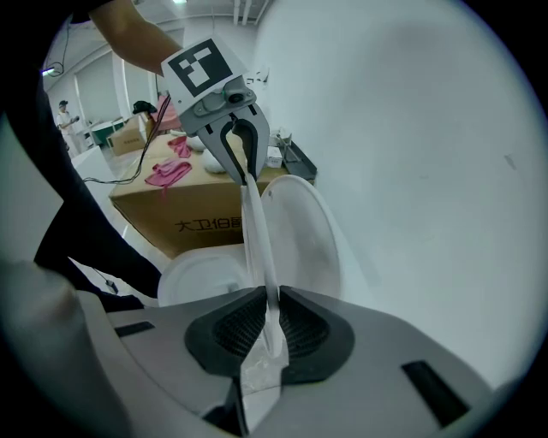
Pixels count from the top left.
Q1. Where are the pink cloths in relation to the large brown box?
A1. The pink cloths are on top of the large brown box.

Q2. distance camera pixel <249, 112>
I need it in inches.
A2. 6.0

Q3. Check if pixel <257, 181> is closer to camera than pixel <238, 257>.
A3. yes

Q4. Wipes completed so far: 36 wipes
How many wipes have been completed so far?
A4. So far, 36 wipes have been completed.

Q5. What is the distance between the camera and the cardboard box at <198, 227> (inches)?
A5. 20.9

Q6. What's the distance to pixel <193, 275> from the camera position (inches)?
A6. 19.1

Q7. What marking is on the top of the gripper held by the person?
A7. A black and white square marker

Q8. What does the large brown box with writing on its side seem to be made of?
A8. Cardboard

